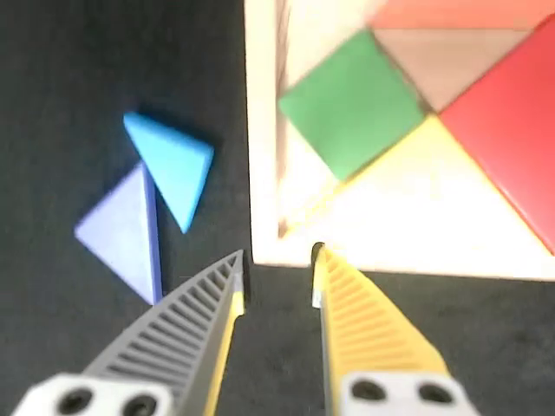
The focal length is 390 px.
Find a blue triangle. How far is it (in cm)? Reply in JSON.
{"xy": [173, 160], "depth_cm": 14.6}
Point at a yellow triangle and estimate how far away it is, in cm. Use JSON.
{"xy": [417, 209], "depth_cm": 14.6}
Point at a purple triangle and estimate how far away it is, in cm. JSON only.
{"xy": [125, 230], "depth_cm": 16.2}
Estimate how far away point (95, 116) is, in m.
0.153
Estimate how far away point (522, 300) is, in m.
0.157
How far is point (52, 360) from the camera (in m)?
0.210
